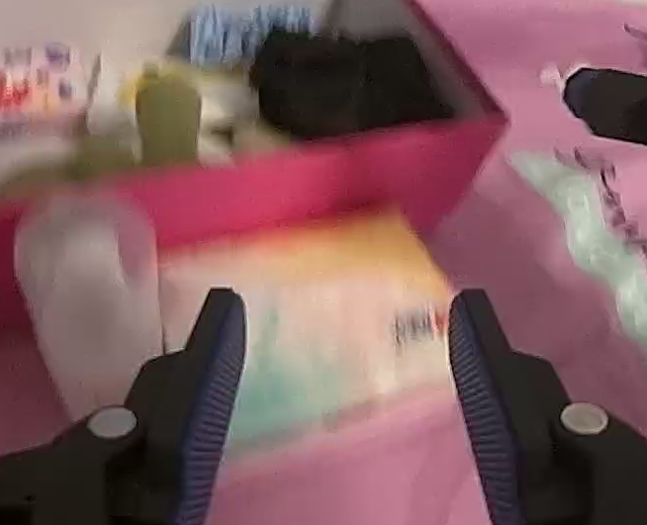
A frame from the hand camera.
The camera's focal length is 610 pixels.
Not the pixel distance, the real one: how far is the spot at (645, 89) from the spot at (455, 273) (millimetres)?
201
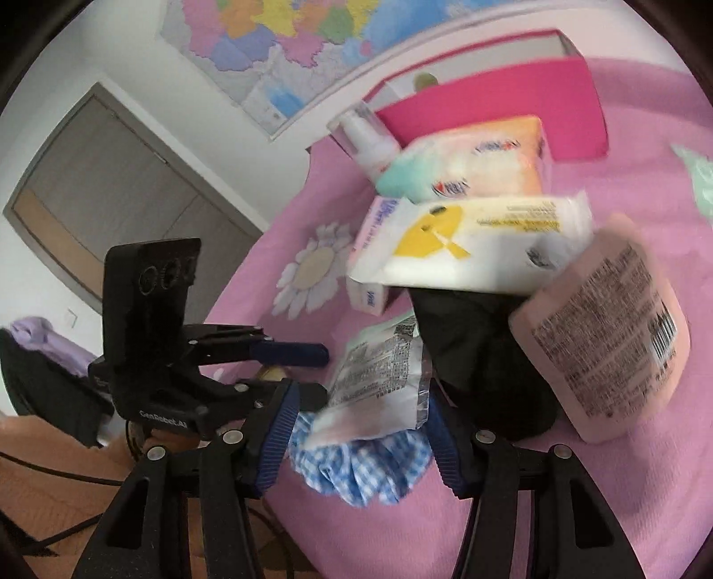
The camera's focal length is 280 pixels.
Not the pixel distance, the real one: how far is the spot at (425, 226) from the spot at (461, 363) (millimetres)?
84
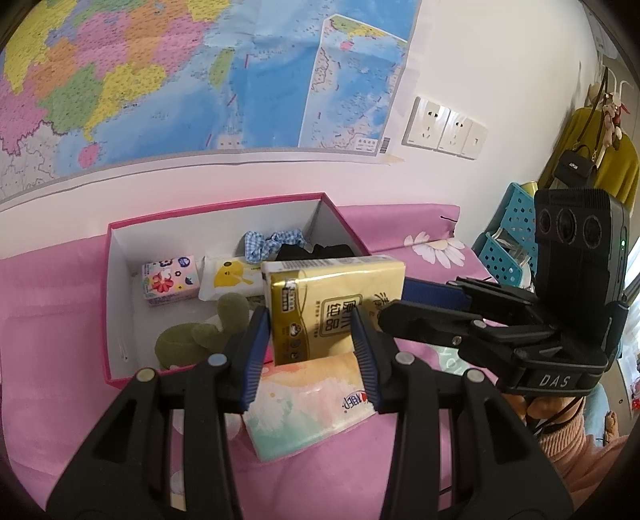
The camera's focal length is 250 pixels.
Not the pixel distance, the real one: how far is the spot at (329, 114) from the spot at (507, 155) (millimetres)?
569
